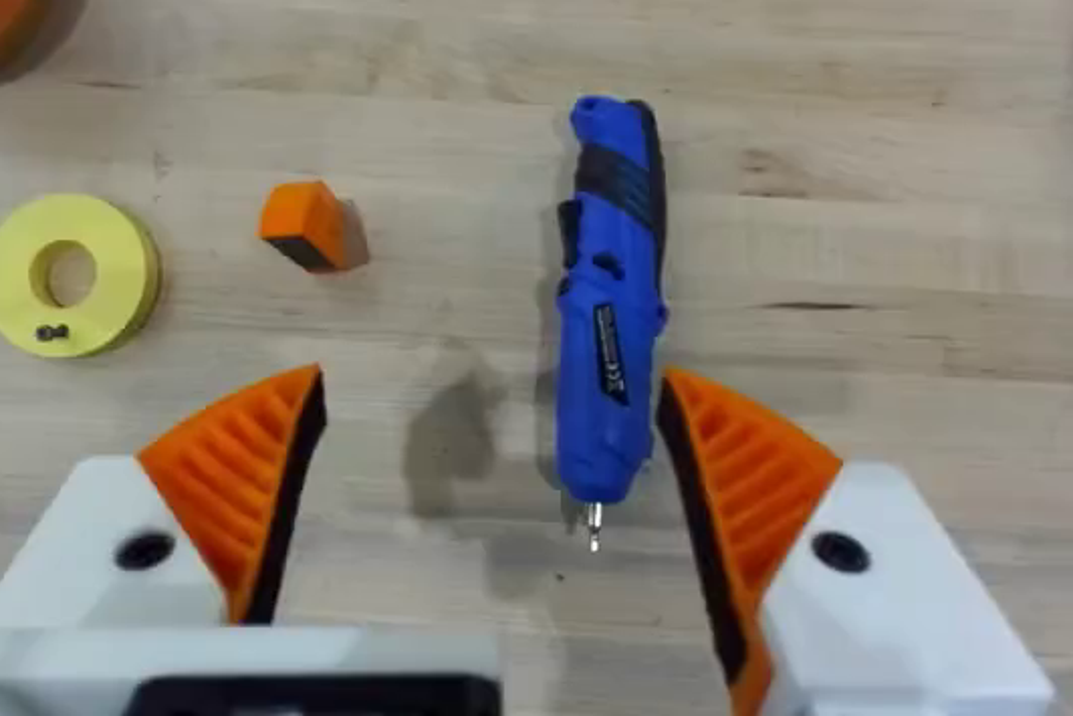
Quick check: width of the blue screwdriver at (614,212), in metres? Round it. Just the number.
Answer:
0.05
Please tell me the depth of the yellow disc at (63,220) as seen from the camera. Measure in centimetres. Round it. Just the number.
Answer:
39
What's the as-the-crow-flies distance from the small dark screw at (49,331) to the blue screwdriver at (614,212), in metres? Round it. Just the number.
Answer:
0.29
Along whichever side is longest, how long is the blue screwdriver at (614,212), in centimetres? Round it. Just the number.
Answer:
20
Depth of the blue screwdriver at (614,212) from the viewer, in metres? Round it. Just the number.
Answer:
0.36
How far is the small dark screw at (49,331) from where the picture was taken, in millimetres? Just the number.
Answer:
382
